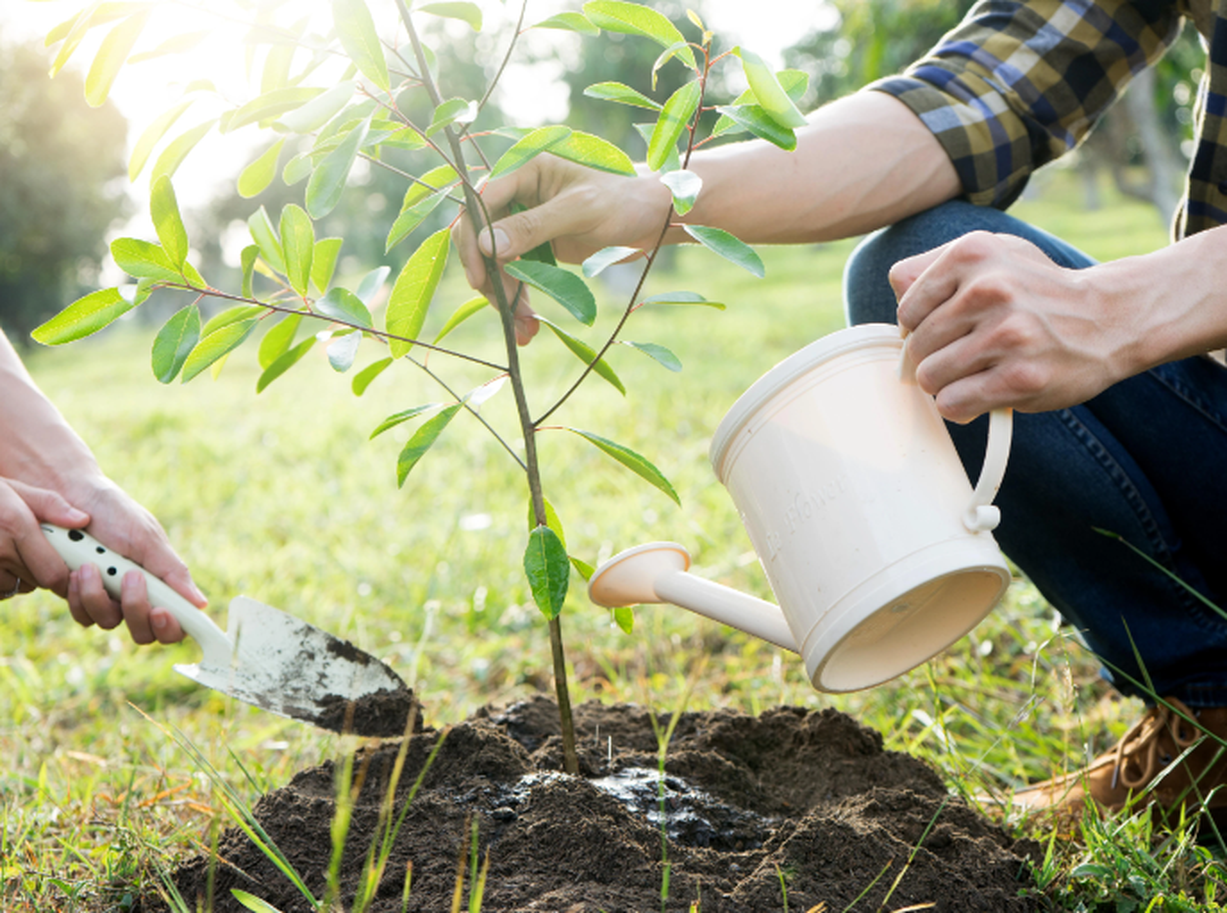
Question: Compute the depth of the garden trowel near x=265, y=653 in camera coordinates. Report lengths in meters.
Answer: around 0.735 metres

